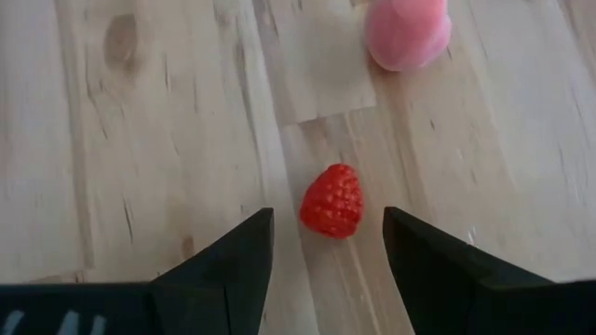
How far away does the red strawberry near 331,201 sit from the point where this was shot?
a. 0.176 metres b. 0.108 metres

b

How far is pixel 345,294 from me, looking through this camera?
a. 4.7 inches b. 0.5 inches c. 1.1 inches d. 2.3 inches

a

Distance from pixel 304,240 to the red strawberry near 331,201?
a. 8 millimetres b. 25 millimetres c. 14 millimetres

b

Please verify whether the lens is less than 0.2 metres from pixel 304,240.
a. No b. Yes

b

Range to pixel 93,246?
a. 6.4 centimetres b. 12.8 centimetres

b

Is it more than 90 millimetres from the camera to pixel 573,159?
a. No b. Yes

b

